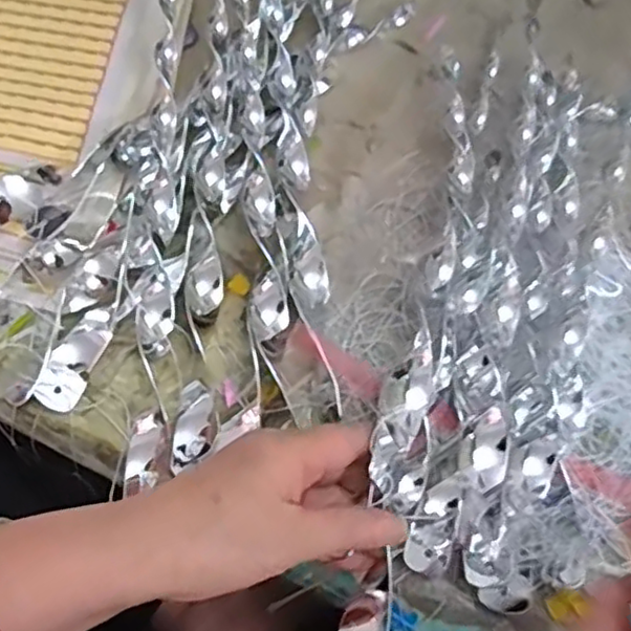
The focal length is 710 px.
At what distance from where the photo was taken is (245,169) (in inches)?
16.20

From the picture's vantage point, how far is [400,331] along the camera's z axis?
39.6cm

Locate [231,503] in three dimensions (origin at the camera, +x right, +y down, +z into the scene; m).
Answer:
(-0.034, 0.076, 0.277)

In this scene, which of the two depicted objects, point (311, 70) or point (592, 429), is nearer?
point (592, 429)

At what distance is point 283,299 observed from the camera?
1.278ft

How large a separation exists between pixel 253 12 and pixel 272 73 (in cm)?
3.5

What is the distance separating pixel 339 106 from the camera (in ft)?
1.422

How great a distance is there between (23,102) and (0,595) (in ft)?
0.940

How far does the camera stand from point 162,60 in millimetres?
405

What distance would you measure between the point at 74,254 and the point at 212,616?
254 mm

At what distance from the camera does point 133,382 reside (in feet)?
1.261

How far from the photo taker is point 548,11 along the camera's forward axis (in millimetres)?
462

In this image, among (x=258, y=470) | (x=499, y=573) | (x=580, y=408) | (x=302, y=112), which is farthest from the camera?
(x=302, y=112)

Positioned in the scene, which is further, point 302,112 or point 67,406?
point 302,112

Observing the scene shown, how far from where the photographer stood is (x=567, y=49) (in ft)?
1.481

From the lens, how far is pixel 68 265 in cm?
38.5

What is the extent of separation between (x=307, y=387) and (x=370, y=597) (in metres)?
0.114

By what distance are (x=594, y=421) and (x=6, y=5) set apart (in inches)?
16.47

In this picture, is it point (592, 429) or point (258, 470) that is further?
point (592, 429)

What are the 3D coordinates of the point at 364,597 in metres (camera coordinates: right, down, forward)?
(0.024, 0.140, 0.341)

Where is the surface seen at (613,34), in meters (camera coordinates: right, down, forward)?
(0.177, -0.167, 0.462)

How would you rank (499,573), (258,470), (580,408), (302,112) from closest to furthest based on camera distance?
1. (258,470)
2. (499,573)
3. (580,408)
4. (302,112)

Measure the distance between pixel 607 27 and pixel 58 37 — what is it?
1.085 ft
